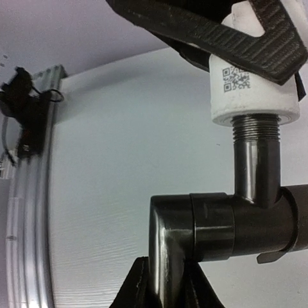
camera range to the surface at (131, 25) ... 51.2 cm
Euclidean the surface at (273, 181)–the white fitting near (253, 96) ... 3.2 cm
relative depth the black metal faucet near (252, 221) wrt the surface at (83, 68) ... -52.9 cm
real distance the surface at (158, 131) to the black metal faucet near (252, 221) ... 35.6 cm
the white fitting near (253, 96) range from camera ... 6.9 cm
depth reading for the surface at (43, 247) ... 33.0 cm
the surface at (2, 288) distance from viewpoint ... 29.7 cm
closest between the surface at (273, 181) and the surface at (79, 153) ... The surface at (273, 181)
